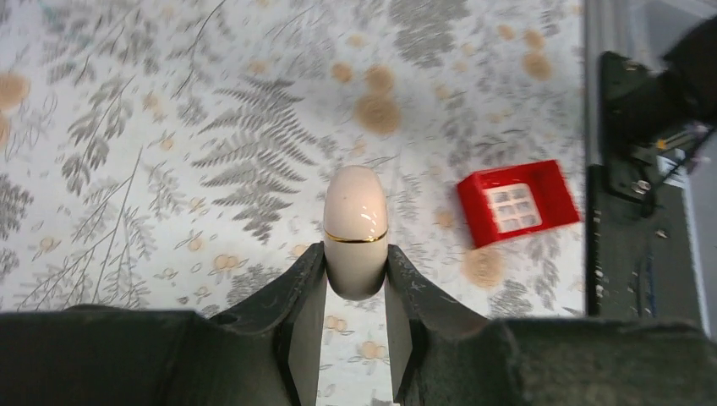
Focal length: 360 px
Of the point at (268, 316) and the point at (232, 250), nearest the camera position is the point at (268, 316).
The camera is separated from the point at (505, 178) by 35.7cm.
The z-distance from the camera to the point at (514, 204) is 35.6cm.
In this image, the depth of the point at (320, 165) is roughly 32.1cm.
Out of the point at (210, 313) and the point at (298, 149), closest to the camera is the point at (210, 313).
